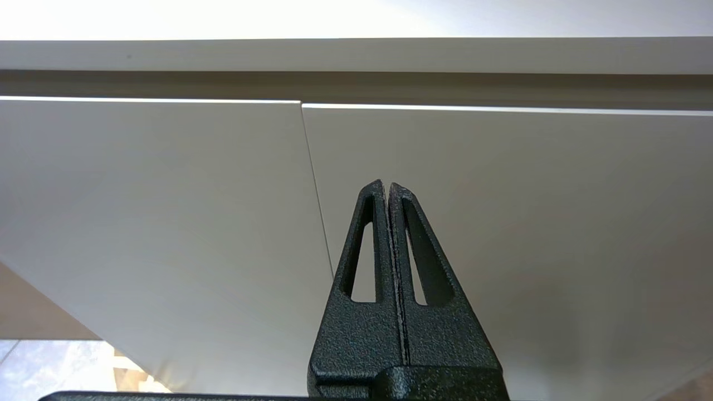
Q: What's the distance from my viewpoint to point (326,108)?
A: 28.7 centimetres
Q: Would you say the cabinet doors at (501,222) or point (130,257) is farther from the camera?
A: point (130,257)
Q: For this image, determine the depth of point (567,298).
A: 42.2 centimetres
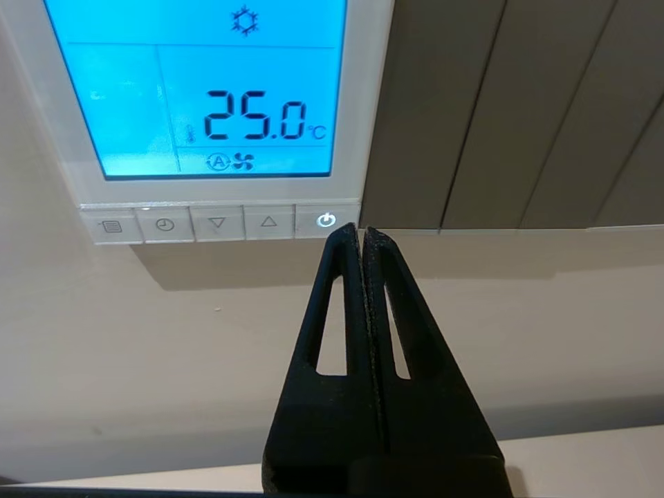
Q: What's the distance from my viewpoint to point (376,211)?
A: 14.9 centimetres
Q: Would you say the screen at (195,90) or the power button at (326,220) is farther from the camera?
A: the power button
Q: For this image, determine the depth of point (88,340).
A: 20.4 centimetres
